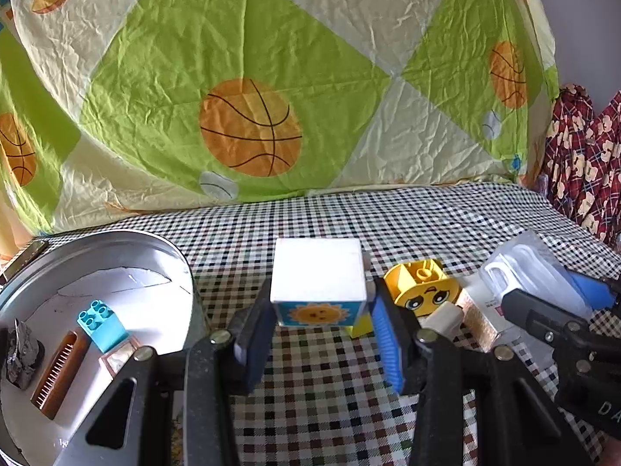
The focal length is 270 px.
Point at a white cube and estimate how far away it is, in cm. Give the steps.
Position in the image: (317, 269)
Endpoints: (271, 282), (366, 282)
Size in the image = 366 - 271 = 95 px
Real size: about 3.8 cm
Distance from the camera = focal length * real size / size in the image = 270 * 3.8 / 95 = 10.8 cm
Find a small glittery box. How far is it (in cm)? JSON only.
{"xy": [482, 312], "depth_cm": 17.7}
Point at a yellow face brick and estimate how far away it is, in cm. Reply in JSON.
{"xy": [420, 282], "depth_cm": 20.4}
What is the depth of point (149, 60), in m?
0.276
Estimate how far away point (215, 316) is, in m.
0.215
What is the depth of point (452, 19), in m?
0.351
